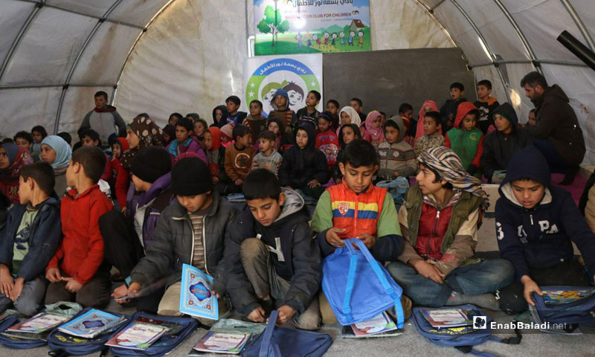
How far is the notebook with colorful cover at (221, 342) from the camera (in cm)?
261.5
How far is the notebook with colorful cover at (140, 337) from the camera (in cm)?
266.8
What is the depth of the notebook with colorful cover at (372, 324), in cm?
274.6
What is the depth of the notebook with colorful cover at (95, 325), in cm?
284.6
